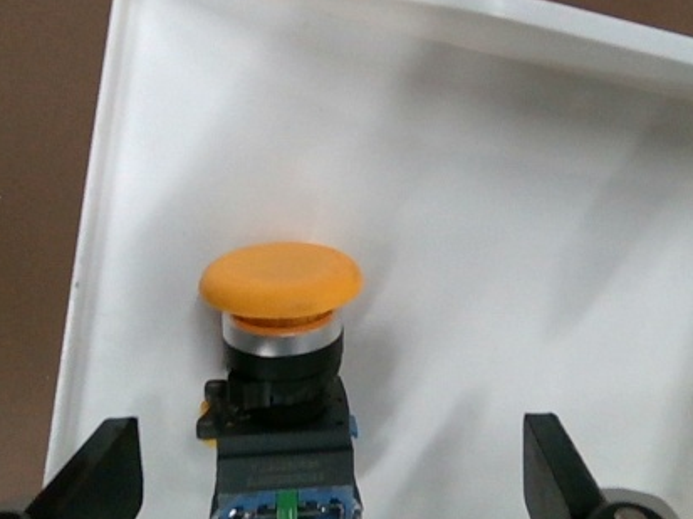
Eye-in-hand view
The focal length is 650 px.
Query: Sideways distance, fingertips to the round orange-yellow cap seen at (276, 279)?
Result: left 1.2 cm
